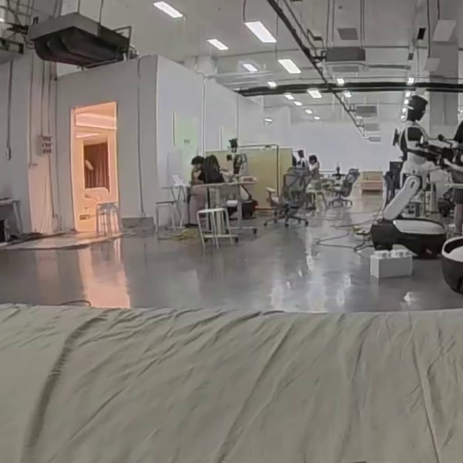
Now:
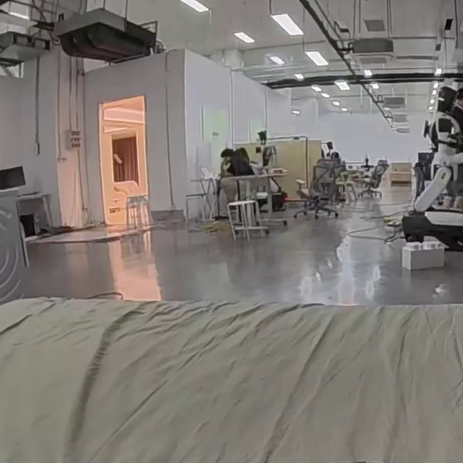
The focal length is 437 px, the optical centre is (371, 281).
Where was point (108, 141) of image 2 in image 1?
[79, 147]
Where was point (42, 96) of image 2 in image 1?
[15, 100]
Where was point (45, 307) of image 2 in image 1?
[10, 314]
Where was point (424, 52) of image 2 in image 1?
[396, 61]
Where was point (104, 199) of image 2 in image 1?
[74, 205]
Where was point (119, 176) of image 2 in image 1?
[90, 182]
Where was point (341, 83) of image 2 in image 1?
[313, 91]
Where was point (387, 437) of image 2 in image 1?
[339, 443]
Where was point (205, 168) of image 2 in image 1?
[175, 175]
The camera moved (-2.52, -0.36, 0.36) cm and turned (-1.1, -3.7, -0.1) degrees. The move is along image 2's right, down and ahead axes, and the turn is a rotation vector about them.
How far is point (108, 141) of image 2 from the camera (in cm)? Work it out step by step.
Same point in image 1: (79, 147)
Lens distortion: too large to triangulate
Depth by eye ≈ 656.5 cm
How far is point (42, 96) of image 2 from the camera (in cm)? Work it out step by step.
Same point in image 1: (15, 100)
Lens distortion: too large to triangulate
Depth by eye ≈ 577.0 cm
